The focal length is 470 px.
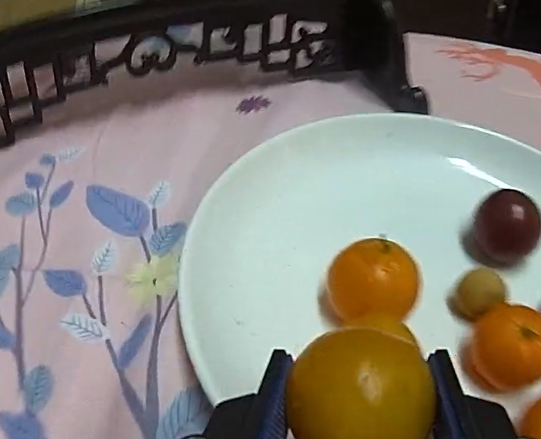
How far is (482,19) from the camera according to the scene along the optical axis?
944mm

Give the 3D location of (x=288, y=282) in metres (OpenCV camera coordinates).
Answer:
(0.008, 0.030, 0.222)

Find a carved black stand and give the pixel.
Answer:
[145,65]

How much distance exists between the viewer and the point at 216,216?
0.219m

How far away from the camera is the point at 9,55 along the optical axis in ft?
0.864

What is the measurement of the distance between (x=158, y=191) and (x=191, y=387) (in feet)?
0.424

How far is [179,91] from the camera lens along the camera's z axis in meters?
0.359

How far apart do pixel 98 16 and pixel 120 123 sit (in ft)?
0.270

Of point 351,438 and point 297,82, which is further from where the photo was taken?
point 297,82

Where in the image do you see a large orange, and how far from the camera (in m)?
(362, 407), 0.092 m

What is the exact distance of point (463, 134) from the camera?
0.282 m

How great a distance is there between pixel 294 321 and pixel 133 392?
0.079 meters

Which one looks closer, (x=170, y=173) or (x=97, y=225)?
(x=97, y=225)

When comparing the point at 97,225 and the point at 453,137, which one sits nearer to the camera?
the point at 97,225

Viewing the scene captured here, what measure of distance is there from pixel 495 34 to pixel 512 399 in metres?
1.038

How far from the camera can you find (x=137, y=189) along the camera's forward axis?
0.276m

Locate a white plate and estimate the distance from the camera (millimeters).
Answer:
[358, 163], 276 millimeters

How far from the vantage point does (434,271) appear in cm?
23.1

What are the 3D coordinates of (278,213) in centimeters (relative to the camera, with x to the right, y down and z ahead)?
(0.4, -0.3, 24.5)

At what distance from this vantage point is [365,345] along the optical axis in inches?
4.00
